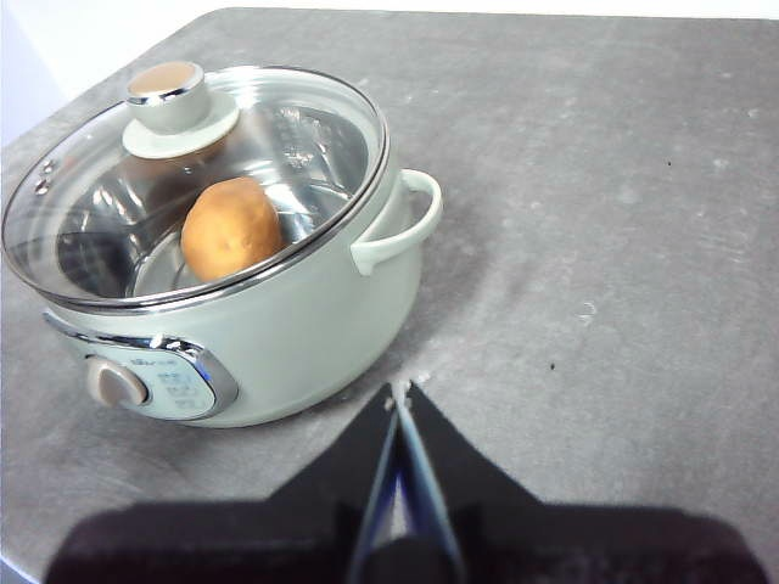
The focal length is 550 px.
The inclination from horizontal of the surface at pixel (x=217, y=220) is 22 degrees.
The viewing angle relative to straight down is 44 degrees.
